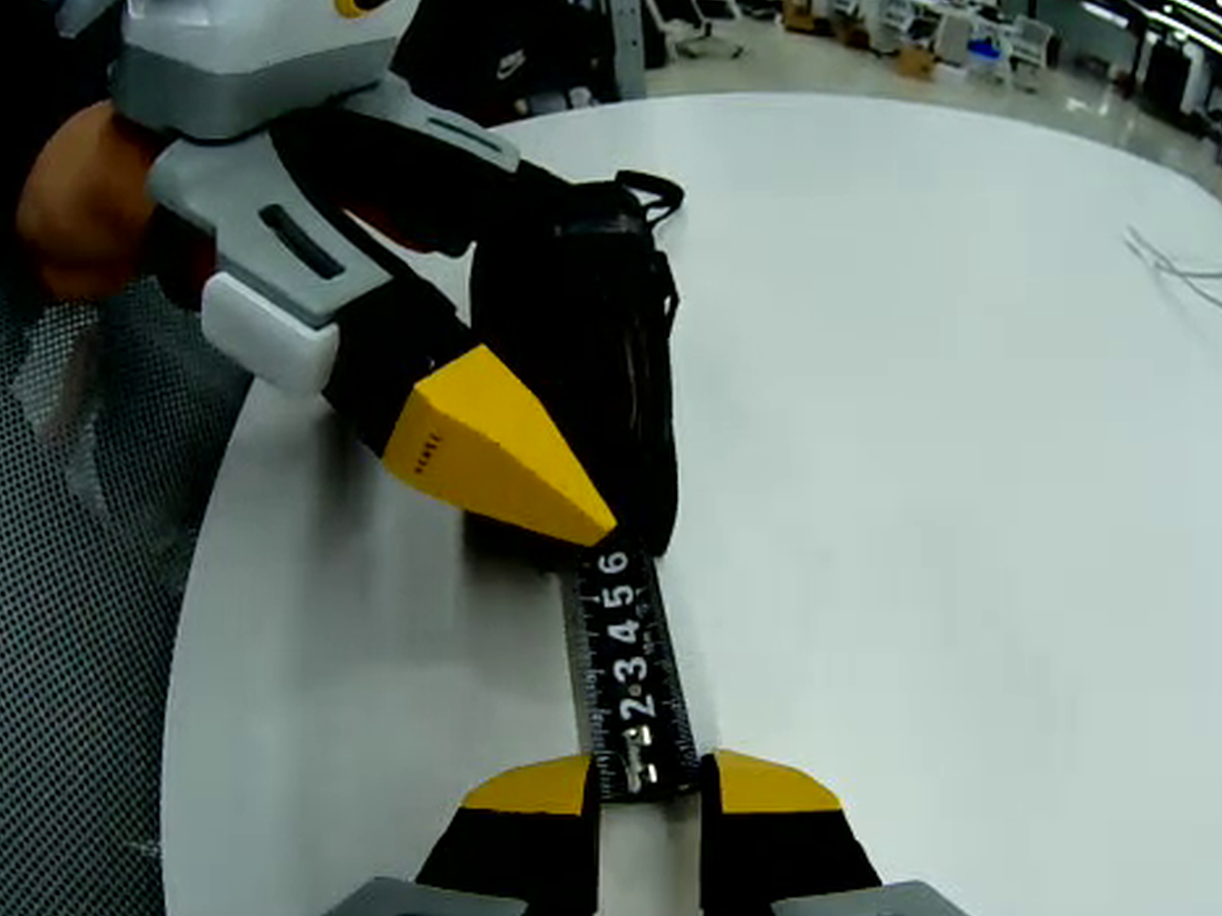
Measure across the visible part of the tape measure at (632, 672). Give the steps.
Real size ≈ 2.3 cm
Edges: (576, 685), (673, 663)
Size in pixels = √((673 - 576)² + (685 - 663)²) = 99 px
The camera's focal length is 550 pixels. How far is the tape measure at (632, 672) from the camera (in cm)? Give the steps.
Distance from the camera = focal length × real size / size in pixels = 550 × 2.3 / 99 = 12.8 cm
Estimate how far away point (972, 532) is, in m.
0.156
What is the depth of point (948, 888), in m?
0.098
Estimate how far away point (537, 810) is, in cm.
7.8
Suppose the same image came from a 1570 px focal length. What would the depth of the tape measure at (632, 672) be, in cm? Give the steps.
Distance from the camera = focal length × real size / size in pixels = 1570 × 2.3 / 99 = 36.5 cm
